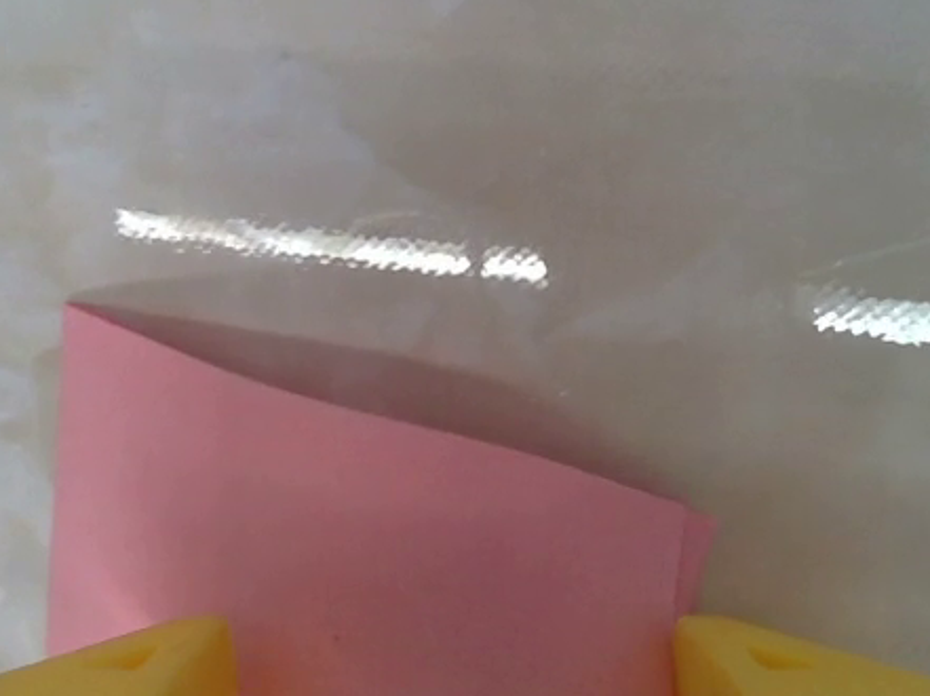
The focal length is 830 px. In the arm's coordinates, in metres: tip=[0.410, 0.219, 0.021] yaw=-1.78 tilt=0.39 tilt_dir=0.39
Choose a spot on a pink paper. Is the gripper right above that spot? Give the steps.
Pink paper: at (454, 608)
Spot straight below the gripper: (468, 621)
Error right in the image: about -0.001 m
Error up in the image: about 0.002 m
Image right, in the arm's axes = (cos(yaw), sin(yaw)) = (cos(-1.78), sin(-1.78)) = (-0.208, -0.978)
Image up, in the arm's axes = (-sin(yaw), cos(yaw)) = (0.978, -0.208)
Move = error right * image right + error up * image up = -0.001 * (-0.208, -0.978) + 0.002 * (0.978, -0.208) = (0.002, 0.001) m
New position = tip + move = (0.410, 0.219) + (0.002, 0.001) = (0.412, 0.220) m
Length of the move = sqrt(0.002^2 + 0.001^2) = 0.002 m
Lined up (within 0.02 m)? 0.002 < 0.02, so yes
